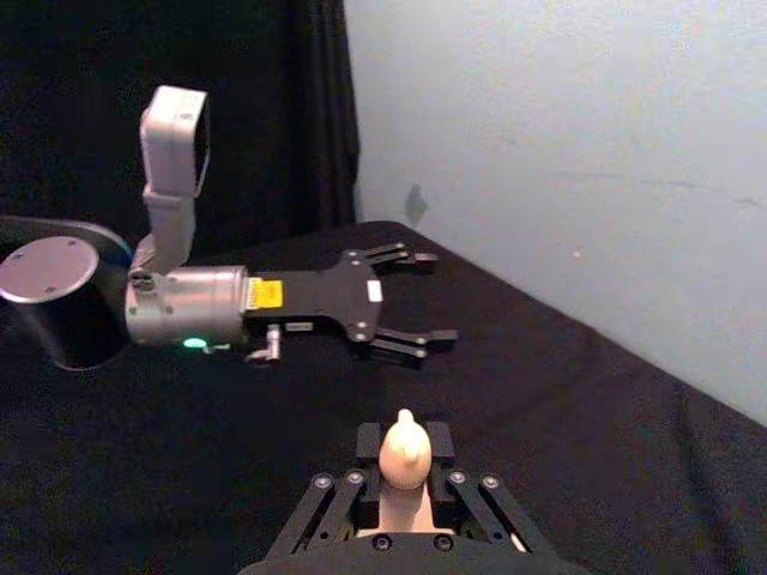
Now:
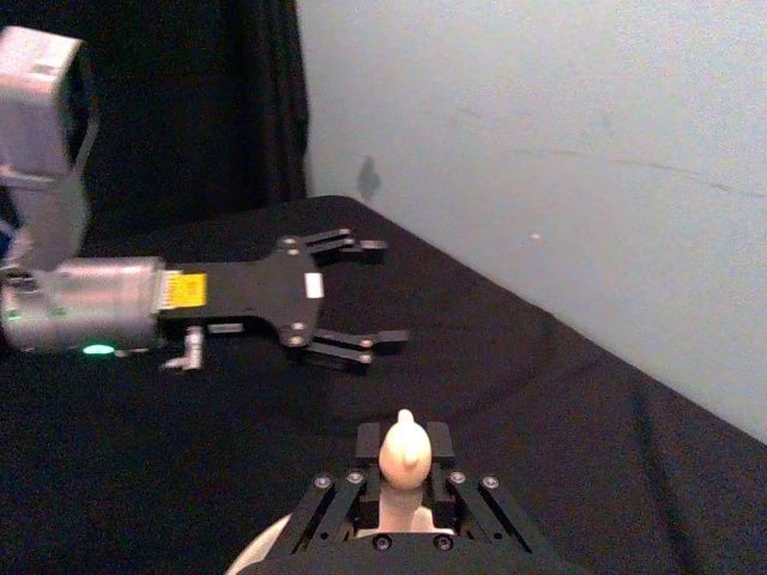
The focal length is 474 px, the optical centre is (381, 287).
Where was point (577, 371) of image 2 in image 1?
[618, 381]
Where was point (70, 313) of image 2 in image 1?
[176, 310]
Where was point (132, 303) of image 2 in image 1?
[225, 303]
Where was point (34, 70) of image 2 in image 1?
[179, 116]
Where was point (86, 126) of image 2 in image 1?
[204, 158]
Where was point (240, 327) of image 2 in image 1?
[311, 326]
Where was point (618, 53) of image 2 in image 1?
[649, 84]
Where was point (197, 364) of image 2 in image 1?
[277, 355]
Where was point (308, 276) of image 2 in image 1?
[370, 283]
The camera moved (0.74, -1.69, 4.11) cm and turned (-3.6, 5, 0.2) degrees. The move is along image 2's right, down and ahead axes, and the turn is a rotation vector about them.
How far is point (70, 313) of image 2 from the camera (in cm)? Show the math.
Same point in image 1: (176, 310)
Lens distortion: small
Without the rotation = (176, 310) rotated by (3.6, -5, -0.2) degrees = (125, 281)
Parallax in x = 125 - 70 = 55 px
Pixels from centre = 125 - 381 = -256 px
Depth = (focal length * move right - pixels from centre * move ahead) / parallax = (474 * 0.74 - (-256) * 4.11) / 55 = (350.76 - (-1052.16)) / 55 = 1402.92 / 55 = 25.5 cm
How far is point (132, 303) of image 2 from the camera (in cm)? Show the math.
Same point in image 1: (225, 303)
Lens distortion: small
Without the rotation = (225, 303) rotated by (3.6, -5, -0.2) degrees = (178, 274)
Parallax in x = 178 - 132 = 46 px
Pixels from centre = 178 - 381 = -203 px
Depth = (focal length * move right - pixels from centre * move ahead) / parallax = (474 * 0.74 - (-203) * 4.11) / 46 = (350.76 - (-834.33)) / 46 = 1185.09 / 46 = 25.8 cm
